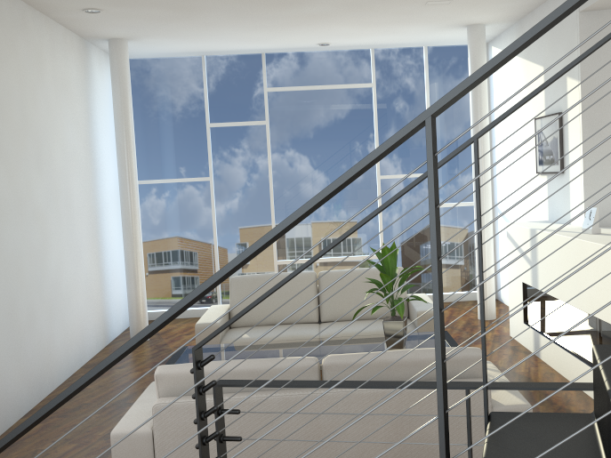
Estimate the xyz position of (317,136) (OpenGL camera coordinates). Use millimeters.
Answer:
(110, 863, -7375)

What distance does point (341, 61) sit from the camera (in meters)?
7.33

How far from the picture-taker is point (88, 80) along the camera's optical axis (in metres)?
6.30

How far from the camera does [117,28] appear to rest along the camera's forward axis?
19.3 ft

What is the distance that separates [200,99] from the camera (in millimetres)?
7350

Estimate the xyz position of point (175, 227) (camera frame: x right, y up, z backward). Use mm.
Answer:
(-1203, 16, -7426)

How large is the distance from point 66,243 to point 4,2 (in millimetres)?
1638

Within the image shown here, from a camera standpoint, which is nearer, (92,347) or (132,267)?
(92,347)

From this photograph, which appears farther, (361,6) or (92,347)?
(92,347)

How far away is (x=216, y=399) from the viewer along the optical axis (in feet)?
7.09

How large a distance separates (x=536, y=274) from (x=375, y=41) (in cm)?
283

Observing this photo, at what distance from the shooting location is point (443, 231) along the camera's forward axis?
293 inches

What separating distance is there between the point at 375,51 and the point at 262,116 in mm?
1211

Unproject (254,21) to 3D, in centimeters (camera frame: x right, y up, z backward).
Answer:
(-37, 152, -582)

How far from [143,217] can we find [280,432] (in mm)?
4747

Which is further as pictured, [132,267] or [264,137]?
[264,137]

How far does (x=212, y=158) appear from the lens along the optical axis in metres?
7.38

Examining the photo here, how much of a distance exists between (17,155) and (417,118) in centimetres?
412

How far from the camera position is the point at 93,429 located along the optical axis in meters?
4.19

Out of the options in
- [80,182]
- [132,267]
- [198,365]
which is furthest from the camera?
[132,267]

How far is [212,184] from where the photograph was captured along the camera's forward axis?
7.37 metres

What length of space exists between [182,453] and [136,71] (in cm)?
503

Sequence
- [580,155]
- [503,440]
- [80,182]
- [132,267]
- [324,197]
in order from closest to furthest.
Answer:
[324,197]
[503,440]
[580,155]
[80,182]
[132,267]
